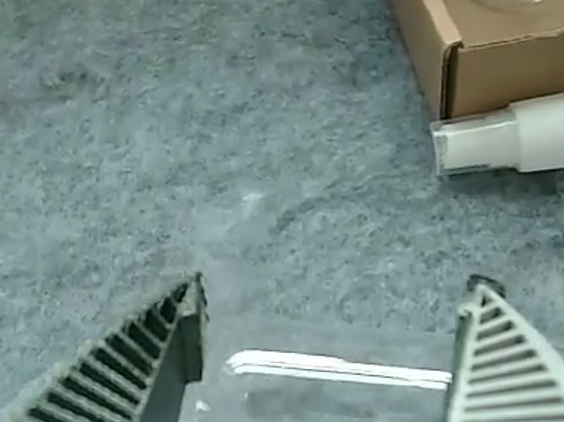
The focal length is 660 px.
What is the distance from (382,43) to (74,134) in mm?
125

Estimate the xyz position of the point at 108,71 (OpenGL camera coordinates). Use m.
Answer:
(-0.073, 0.059, -0.273)

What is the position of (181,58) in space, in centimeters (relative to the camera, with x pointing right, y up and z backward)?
(-4.1, 6.3, -27.1)

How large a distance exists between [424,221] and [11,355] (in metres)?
0.14

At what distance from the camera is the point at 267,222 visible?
0.22 m

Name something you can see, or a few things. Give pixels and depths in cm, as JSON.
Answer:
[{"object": "brown cardboard box", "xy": [558, 58], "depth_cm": 20.3}]

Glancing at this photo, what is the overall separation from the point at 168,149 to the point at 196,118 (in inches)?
0.66

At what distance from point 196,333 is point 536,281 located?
11.9 cm

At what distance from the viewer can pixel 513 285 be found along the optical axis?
7.91 inches

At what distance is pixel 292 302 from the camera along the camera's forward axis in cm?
20.7

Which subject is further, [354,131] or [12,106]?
[12,106]

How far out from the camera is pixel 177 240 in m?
0.22

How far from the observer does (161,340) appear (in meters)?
0.12

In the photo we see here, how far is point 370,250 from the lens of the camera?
0.21 meters

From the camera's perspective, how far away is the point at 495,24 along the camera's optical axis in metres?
0.25

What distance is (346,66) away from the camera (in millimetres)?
256

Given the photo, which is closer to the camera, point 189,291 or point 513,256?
point 189,291
